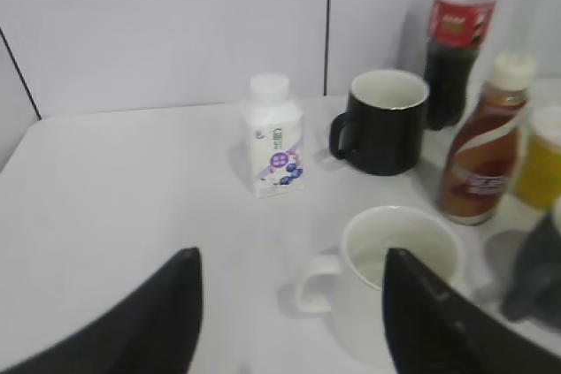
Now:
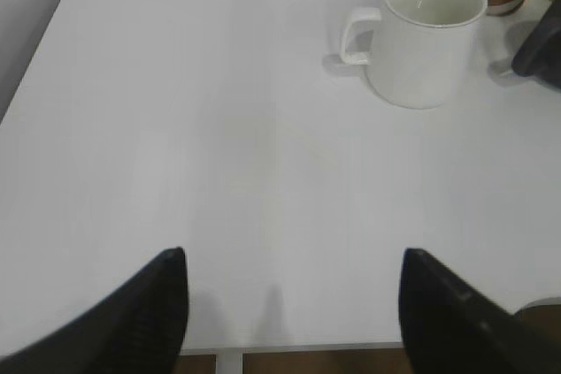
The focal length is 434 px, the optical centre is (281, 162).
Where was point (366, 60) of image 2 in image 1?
[329, 306]
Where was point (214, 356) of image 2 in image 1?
out of view
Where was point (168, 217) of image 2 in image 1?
out of view
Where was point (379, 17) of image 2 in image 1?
[338, 269]
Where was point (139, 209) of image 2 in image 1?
out of view
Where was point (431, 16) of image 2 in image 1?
hidden
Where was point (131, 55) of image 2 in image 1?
[46, 295]
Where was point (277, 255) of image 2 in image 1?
out of view
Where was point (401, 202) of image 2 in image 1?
out of view
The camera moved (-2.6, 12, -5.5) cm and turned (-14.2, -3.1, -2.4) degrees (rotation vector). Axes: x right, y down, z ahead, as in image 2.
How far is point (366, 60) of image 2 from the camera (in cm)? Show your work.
Same point in image 1: (329, 306)
Lens distortion: small
Corrected for the turn = (329, 306) rotated by (14.2, 3.1, 2.4) degrees = (346, 196)
Shift in y = 196 − 60 = 136 px
Pixels from centre = 196 − 162 = 34 px
Depth = (focal length × move down − pixels from centre × move ahead) / shift = (434 × 12 − 34 × (-5.5)) / 136 = (5208 − (-187)) / 136 = 5395 / 136 = 39.7 cm
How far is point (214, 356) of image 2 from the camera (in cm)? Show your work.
Same point in image 1: out of view, so can't triangulate
Depth by eye ≈ 27.4 cm
